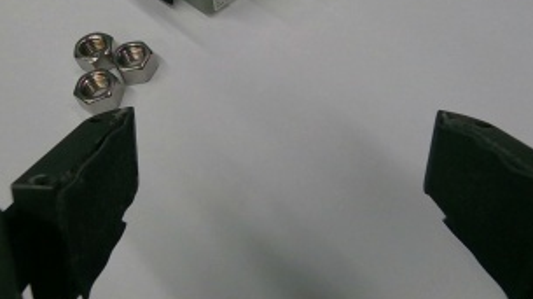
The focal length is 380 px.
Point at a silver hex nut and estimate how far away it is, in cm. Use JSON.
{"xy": [135, 58], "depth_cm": 21.6}
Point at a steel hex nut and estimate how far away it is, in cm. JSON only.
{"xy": [98, 86], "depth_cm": 20.5}
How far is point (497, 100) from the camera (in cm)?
18.6
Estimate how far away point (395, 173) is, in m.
0.168
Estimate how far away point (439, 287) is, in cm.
14.2
